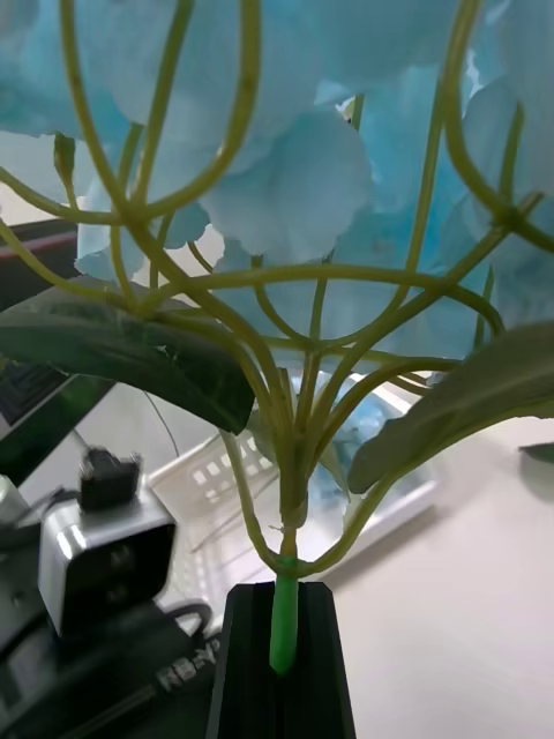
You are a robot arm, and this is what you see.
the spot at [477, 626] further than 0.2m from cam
yes
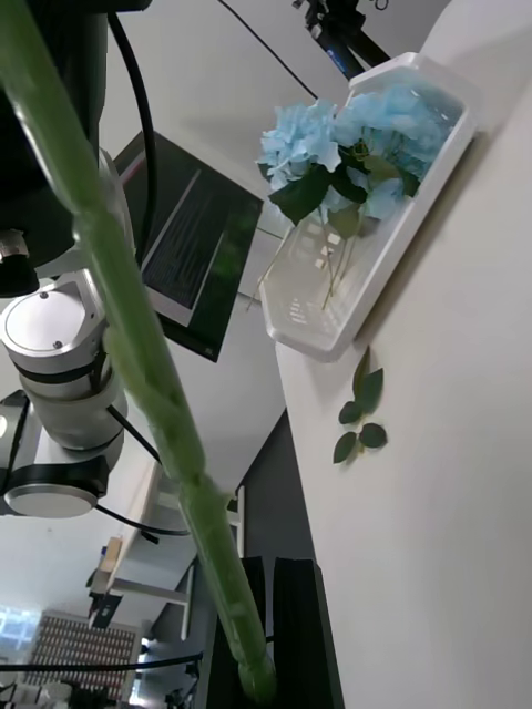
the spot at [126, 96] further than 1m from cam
yes
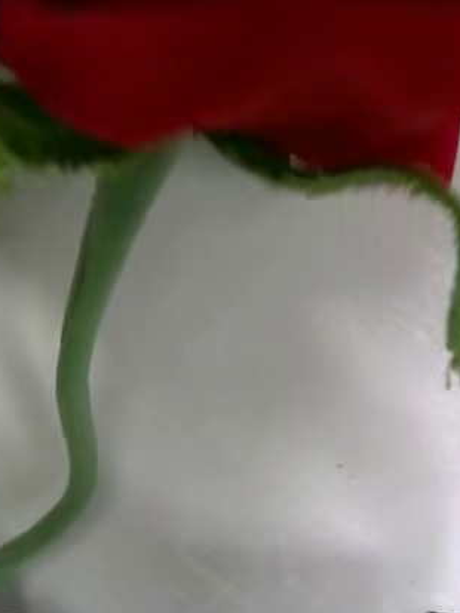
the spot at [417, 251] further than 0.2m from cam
no
